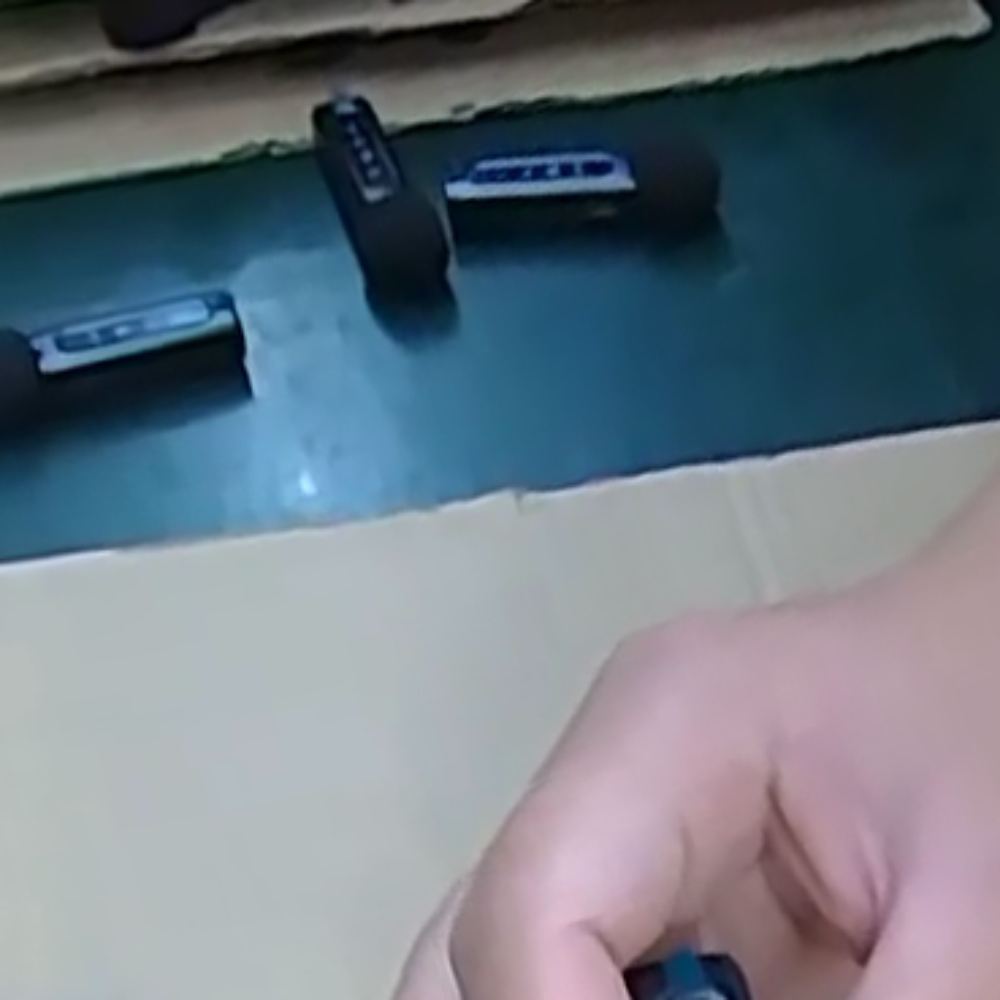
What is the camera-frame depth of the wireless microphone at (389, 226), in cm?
43.2
